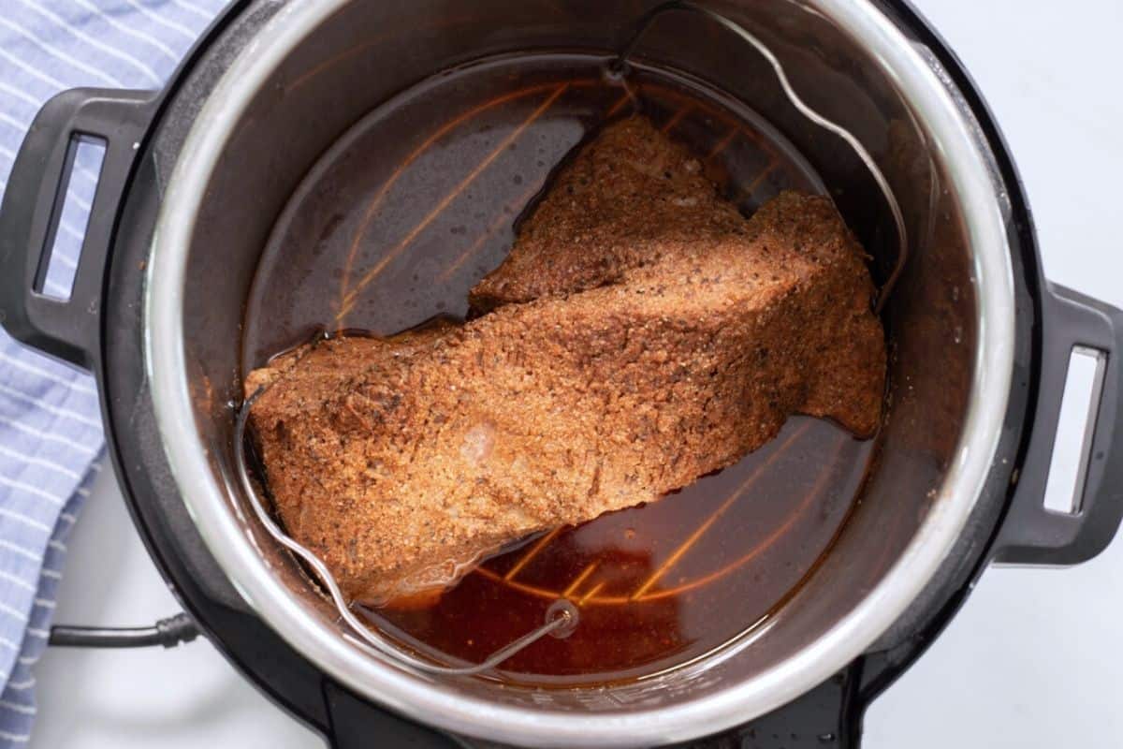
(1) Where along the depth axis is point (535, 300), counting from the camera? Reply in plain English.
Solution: Estimated at 56.3 cm.
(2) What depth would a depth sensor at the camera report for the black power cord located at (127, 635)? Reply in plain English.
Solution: 60.9 cm or so.
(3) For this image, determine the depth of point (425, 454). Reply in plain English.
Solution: Roughly 54.6 cm from the viewpoint.
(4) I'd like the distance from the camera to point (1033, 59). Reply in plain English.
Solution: Point (1033, 59) sits about 65.1 cm away.
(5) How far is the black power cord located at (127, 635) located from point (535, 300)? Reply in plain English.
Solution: My estimate is 20.8 cm.
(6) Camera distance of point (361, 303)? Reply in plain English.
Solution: I'd estimate 58.9 cm.
